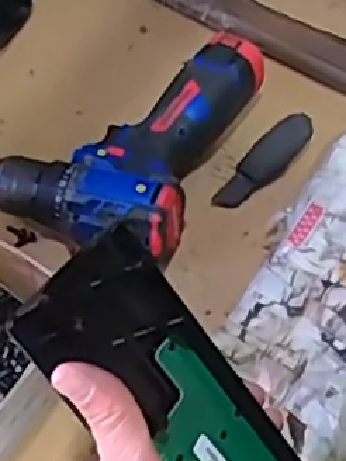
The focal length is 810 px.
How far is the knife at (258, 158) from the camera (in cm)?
61.9
